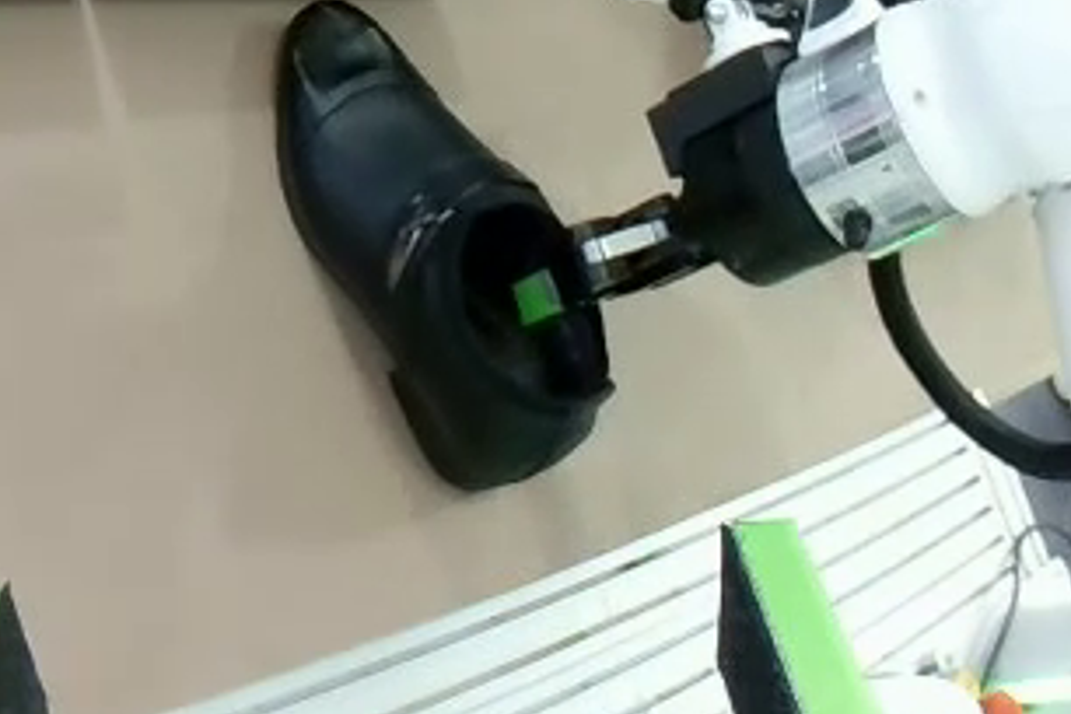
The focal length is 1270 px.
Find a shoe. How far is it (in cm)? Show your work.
Location: (456, 257)
Endpoints: (341, 286), (526, 181)
Size in the image = sqrt((526 - 341)**2 + (286 - 181)**2) = 213 px
True size ~ 10.2 cm
Distance from the camera = focal length * true size / size in the image = 1270 * 10.2 / 213 = 60.8 cm
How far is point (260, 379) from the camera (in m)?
0.595
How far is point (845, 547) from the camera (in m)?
0.924
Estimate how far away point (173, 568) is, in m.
0.534
